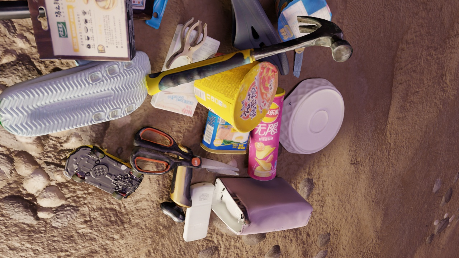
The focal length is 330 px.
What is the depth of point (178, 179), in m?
0.663
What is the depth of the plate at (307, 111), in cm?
82.8
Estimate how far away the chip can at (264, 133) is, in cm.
74.7
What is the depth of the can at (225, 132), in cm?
70.2
